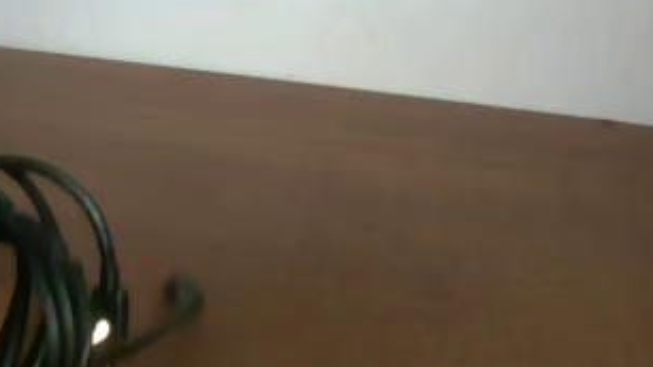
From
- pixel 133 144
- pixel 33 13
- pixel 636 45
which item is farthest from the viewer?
pixel 33 13

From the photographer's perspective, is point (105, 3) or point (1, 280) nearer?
point (1, 280)

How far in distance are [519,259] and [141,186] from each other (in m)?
0.249

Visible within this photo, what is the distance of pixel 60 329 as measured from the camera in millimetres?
245

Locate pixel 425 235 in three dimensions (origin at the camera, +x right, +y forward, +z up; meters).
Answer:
(0.061, 0.441, -0.032)

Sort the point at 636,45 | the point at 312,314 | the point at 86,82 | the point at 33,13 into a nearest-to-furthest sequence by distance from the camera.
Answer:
the point at 312,314 → the point at 636,45 → the point at 86,82 → the point at 33,13

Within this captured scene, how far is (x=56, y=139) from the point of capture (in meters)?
0.517

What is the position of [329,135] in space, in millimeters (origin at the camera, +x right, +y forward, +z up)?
(1, 550, 38)

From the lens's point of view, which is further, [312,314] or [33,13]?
[33,13]

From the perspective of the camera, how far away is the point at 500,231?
17.80 inches

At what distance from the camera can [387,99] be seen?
2.032ft

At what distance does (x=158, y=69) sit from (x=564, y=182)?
0.372 m

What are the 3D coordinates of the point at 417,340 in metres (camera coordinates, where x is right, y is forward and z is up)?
(0.045, 0.361, -0.080)

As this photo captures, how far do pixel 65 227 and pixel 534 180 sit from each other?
325mm

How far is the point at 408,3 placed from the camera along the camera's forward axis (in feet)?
1.930

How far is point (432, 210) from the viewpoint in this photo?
466 millimetres

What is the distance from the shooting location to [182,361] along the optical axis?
0.334 metres

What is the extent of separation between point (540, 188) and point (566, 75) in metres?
0.143

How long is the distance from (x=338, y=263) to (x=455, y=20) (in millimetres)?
276

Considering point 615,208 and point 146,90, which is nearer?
point 615,208

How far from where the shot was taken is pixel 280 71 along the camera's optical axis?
2.098 feet

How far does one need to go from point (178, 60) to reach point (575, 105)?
1.180 ft

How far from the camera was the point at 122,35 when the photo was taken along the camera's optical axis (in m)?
0.648
